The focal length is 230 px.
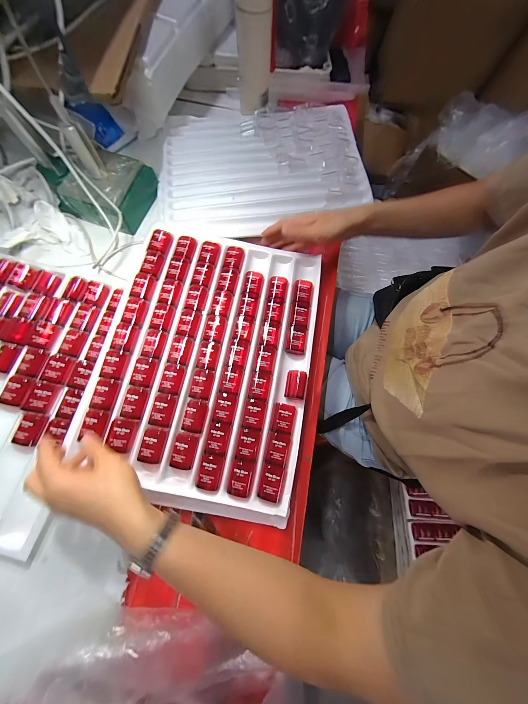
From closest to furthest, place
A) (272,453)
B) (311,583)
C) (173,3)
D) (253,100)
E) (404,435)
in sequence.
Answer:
(311,583) → (404,435) → (272,453) → (173,3) → (253,100)

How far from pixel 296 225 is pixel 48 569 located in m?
0.60

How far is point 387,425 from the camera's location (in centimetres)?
29.9

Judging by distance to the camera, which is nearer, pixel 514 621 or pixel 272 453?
pixel 514 621

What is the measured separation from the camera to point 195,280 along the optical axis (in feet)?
1.18

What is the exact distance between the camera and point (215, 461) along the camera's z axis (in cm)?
29.3

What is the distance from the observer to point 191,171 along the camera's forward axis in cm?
44.4

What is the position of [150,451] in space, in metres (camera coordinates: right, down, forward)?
(-0.146, 0.128, 0.292)

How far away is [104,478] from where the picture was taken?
0.750ft

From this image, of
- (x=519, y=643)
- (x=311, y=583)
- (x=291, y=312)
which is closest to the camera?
(x=519, y=643)

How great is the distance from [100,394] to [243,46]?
69.7 cm

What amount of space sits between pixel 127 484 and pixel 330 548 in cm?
76.2

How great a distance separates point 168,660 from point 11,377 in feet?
1.32

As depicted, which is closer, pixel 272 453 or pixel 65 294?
pixel 272 453

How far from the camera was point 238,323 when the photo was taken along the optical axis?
0.35 m

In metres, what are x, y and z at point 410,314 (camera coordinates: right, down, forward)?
(0.193, -0.050, 0.298)

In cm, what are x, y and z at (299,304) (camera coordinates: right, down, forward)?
(5.7, -7.6, 36.1)

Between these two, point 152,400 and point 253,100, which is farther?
point 253,100

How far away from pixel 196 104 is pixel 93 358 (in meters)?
0.62

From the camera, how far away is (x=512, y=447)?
154 millimetres

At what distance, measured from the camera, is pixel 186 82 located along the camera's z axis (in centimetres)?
51.4

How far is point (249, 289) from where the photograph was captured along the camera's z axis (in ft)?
1.20

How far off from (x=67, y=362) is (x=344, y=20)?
897 mm
